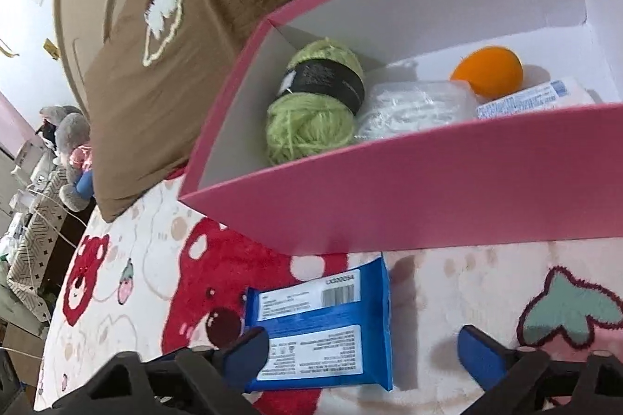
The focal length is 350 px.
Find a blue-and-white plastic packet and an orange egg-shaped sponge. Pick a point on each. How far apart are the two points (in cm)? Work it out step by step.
Blue-and-white plastic packet: pixel (328, 326), depth ≈ 21.2 cm
Orange egg-shaped sponge: pixel (493, 73), depth ≈ 20.3 cm
Difference across the image ≈ 20.4 cm
Depth difference = 21.2 - 20.3 = 0.9 cm
Total distance = √(difference across the image² + depth difference²) = √(20.4² + 0.9²) = 20.4 cm
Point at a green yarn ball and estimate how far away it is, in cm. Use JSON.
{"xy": [305, 123], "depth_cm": 23.7}
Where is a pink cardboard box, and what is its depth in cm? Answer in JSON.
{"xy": [613, 167], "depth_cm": 10.3}
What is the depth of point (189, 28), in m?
0.315
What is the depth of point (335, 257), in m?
0.258
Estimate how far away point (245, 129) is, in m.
0.252
